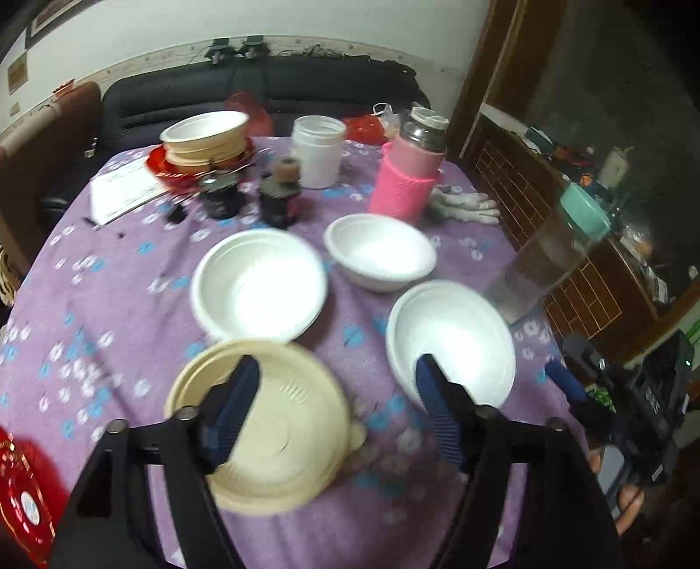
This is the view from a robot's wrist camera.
Question: Estimate depth: the white tub near <317, 151>. (in centimetres) Just the number.
Answer: 36.6

Question: What's the length of the vector from the red plate near <171, 171> to the white tub near <317, 151>, in centimetres? Just the number.
Answer: 24.1

Question: Report the depth value at the purple flowered tablecloth near <110, 307>. (in centimetres) Just the number.
Answer: 24.3

